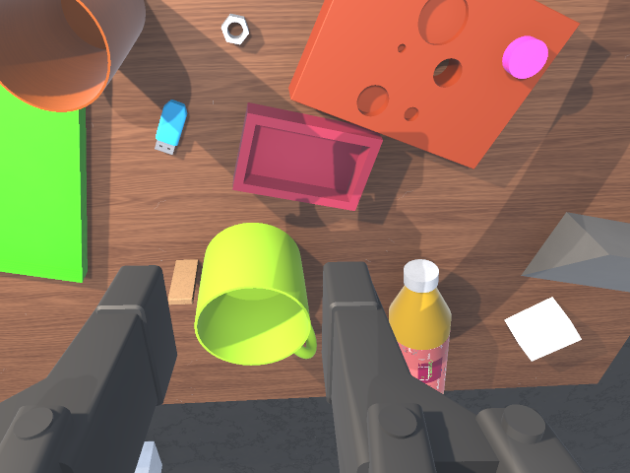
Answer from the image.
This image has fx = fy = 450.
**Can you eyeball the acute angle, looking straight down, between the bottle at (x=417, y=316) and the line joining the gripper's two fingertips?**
83°

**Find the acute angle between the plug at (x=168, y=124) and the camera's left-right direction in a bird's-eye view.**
65°

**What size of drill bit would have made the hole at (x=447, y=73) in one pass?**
1.9 centimetres

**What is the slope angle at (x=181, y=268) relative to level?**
90°

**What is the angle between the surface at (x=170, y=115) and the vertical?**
89°

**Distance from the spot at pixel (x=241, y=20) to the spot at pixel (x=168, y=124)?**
9.0 centimetres

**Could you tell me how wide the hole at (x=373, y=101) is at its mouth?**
2.2 centimetres

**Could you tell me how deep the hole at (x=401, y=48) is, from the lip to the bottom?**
0.4 centimetres

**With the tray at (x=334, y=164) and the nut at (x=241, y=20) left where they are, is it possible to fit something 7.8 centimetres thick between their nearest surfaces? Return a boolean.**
False

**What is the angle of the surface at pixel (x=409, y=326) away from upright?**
46°

